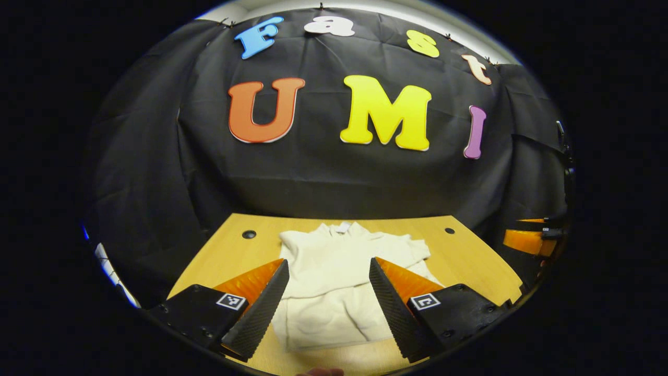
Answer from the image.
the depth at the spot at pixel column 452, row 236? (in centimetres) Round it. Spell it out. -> fifty-one centimetres
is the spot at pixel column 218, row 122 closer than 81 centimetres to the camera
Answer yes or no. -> yes
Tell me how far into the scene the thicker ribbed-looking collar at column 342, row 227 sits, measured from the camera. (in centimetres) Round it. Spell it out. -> fifty-eight centimetres
